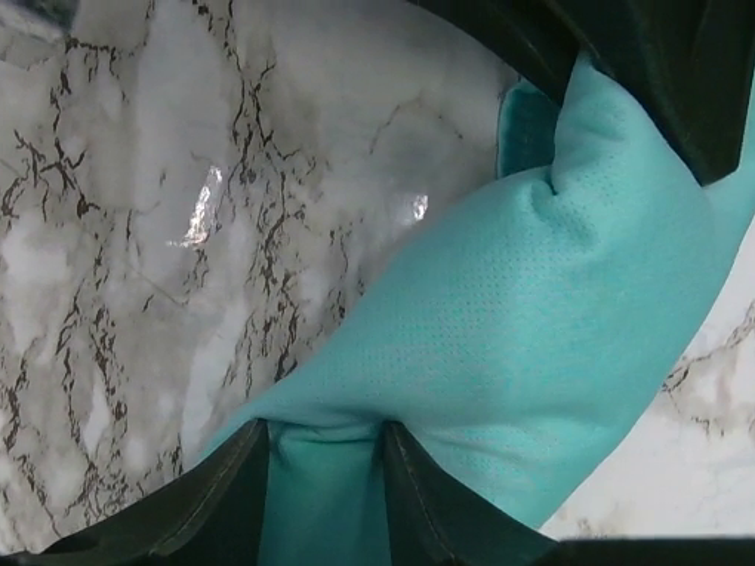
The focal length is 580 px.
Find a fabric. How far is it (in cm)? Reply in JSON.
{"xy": [526, 329], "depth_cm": 12.4}
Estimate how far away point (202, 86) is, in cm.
15.5
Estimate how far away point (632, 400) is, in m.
0.140
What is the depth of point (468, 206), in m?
0.133
